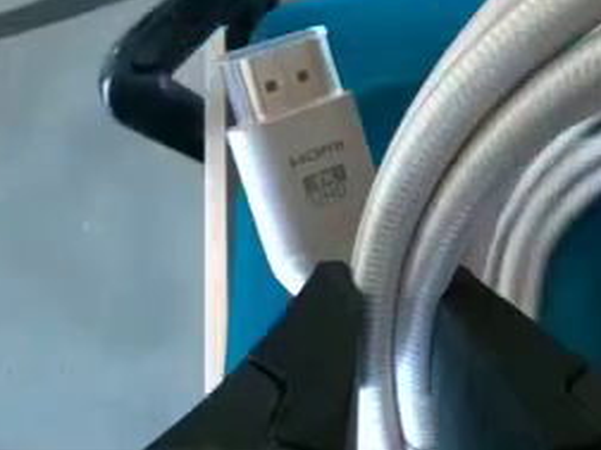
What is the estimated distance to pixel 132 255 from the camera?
4.904ft

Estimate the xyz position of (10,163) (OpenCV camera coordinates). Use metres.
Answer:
(-0.632, -0.137, 1.705)

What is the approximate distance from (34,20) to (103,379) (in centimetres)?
85.2

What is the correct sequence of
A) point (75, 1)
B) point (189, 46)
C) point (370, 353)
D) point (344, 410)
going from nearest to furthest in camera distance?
point (344, 410)
point (370, 353)
point (189, 46)
point (75, 1)

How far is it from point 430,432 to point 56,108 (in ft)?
5.521

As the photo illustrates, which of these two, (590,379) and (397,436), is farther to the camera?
(397,436)

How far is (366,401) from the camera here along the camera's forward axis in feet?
0.344

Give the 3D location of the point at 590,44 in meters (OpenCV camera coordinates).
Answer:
(0.031, -0.019, 0.080)

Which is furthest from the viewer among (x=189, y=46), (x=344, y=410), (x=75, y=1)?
(x=75, y=1)

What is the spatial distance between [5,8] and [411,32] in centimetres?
178.1

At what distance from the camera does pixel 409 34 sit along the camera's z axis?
265 mm

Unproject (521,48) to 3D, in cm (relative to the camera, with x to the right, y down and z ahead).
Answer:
(2.3, -1.9, 8.0)

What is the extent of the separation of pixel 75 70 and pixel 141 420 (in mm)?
760

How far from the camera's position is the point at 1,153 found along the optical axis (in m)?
1.729

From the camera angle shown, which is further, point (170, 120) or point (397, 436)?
point (170, 120)

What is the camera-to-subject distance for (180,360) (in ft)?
4.564

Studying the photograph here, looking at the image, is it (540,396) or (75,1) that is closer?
(540,396)

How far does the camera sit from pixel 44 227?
1621 millimetres

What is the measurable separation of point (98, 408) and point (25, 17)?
3.028 ft

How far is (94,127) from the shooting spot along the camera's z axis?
1.608m

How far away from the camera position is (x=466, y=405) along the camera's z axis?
8.5cm

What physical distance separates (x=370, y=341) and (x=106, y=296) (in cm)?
145.9

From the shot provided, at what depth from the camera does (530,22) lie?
0.260ft
